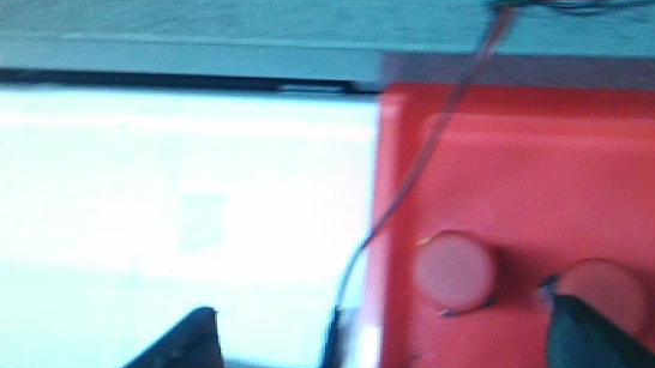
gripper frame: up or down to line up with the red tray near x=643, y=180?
Down.
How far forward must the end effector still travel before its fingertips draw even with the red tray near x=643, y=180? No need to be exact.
Approximately 22cm.
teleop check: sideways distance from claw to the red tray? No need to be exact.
14cm to the right.
